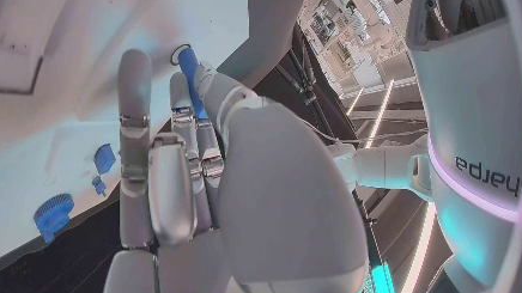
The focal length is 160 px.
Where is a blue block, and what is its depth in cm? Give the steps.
Position in the image: (103, 158)
Opposite edges: (100, 147), (108, 170)
Size in the image = sqrt((108 - 100)**2 + (170 - 147)**2) = 24 px
True size ~ 2.1 cm
Depth = focal length * true size / size in the image = 160 * 2.1 / 24 = 14.0 cm
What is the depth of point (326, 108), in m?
1.37
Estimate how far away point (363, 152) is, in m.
0.38
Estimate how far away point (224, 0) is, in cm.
12.7
